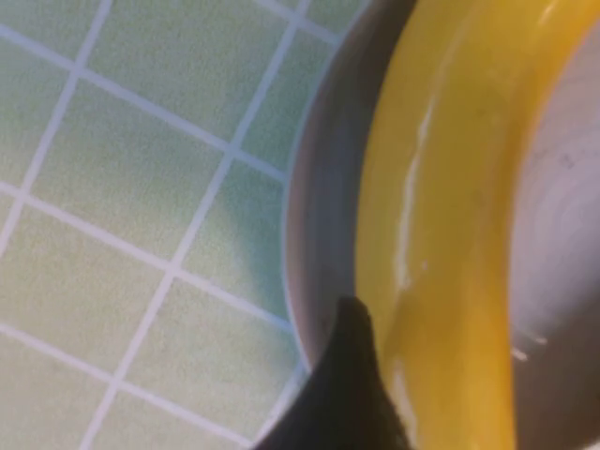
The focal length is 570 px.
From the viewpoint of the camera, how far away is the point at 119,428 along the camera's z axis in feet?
0.63

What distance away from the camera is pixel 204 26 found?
17.1 cm

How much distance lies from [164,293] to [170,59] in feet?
0.24

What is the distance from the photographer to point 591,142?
0.17 m

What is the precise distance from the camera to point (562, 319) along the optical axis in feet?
0.60

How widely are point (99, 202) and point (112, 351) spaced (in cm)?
4.9

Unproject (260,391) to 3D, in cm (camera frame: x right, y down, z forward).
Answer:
(-1.3, 5.1, 18.8)

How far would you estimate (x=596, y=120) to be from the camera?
17.3cm

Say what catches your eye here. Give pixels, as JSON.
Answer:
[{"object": "banana", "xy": [450, 226]}]

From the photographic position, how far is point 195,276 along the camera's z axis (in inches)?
7.23

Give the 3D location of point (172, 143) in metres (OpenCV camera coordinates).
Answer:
(-0.039, -0.029, 0.178)

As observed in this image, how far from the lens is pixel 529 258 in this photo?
0.591 ft

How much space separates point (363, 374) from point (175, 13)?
131 mm

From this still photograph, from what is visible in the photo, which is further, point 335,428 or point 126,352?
point 126,352

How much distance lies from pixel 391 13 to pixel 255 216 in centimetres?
7.2

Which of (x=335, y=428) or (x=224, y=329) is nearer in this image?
(x=335, y=428)

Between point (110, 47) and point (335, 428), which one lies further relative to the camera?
point (110, 47)

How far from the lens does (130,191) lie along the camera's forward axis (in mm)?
181
